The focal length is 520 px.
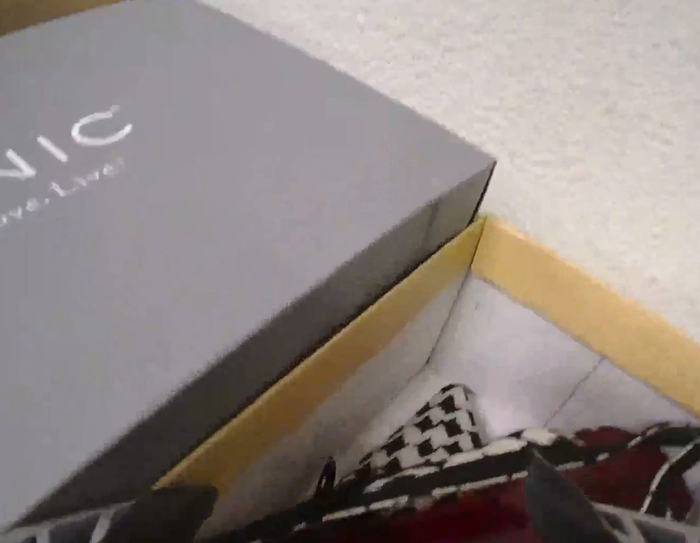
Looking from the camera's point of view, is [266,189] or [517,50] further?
[517,50]

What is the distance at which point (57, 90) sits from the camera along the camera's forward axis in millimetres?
176

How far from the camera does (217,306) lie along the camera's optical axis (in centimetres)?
12.4

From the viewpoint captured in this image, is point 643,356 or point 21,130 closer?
point 21,130

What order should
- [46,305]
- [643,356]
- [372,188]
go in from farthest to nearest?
[643,356], [372,188], [46,305]

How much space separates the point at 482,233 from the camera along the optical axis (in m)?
0.211

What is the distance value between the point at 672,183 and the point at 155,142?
0.202 metres

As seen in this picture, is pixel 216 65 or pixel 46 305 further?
pixel 216 65

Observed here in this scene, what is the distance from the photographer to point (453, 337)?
0.811 feet

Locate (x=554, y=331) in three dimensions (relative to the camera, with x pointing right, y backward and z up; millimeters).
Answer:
(87, -212, -23)

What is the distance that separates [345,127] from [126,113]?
74mm

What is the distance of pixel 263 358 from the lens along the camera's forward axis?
0.424 feet

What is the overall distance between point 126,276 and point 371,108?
0.116m

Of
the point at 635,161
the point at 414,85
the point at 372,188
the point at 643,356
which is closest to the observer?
the point at 372,188

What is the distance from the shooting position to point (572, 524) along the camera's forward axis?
0.280 ft

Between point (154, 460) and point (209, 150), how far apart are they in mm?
98

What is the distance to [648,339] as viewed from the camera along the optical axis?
7.34 inches

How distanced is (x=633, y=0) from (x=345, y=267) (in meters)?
0.155

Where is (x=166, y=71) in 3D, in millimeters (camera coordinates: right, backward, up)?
(-68, -196, 75)

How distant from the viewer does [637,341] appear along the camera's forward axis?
18.9cm

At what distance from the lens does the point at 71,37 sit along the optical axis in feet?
0.670

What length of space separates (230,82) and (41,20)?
0.154 metres

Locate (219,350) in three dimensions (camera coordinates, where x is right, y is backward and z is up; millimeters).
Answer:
(-30, -115, -17)
